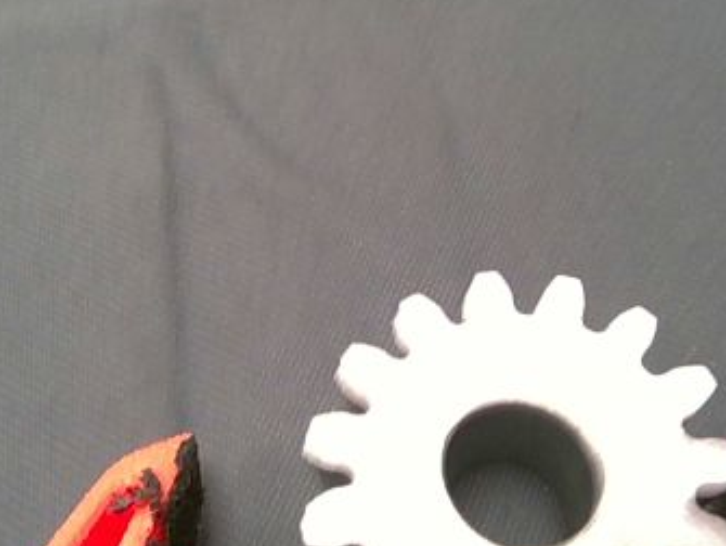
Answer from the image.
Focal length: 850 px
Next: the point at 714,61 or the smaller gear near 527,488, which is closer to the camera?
smaller gear near 527,488
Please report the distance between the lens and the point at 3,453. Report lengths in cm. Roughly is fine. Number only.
11
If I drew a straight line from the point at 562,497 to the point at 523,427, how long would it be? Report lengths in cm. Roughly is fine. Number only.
1
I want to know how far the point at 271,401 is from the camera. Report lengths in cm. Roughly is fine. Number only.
11
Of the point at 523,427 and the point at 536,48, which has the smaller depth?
point at 523,427
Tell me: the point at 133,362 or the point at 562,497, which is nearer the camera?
point at 562,497
